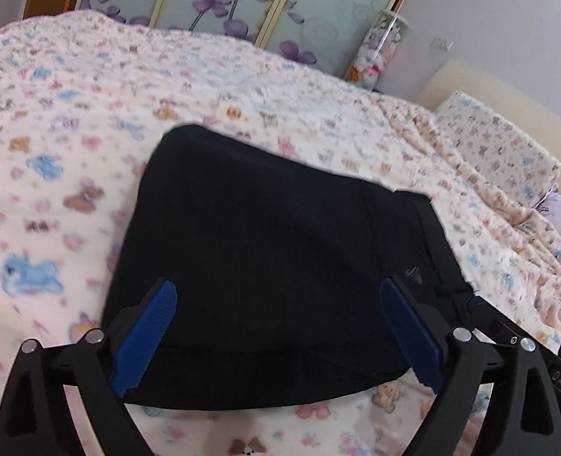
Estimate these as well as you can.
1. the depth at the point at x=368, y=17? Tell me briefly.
Along the camera's viewing axis, the point at x=368, y=17 is 159.3 cm out.
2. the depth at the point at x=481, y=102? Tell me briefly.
Along the camera's viewing axis, the point at x=481, y=102 is 90.3 cm out.
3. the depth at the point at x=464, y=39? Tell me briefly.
Along the camera's viewing axis, the point at x=464, y=39 is 103.3 cm out.
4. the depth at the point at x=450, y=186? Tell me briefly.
Along the camera's viewing axis, the point at x=450, y=186 is 62.3 cm out.
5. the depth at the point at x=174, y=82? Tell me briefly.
Along the camera's viewing axis, the point at x=174, y=82 is 46.2 cm out.
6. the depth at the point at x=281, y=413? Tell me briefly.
Along the camera's viewing axis, the point at x=281, y=413 is 14.6 cm out.
